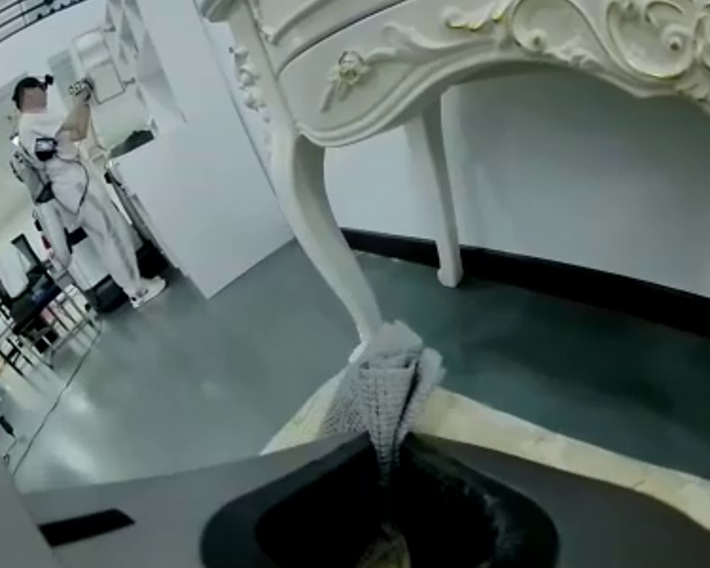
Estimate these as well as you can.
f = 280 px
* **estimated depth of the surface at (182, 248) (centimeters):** 125
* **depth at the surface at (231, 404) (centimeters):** 82
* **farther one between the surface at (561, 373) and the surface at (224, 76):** surface at (224, 76)
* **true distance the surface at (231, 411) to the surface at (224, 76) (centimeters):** 141
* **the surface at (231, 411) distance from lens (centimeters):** 80
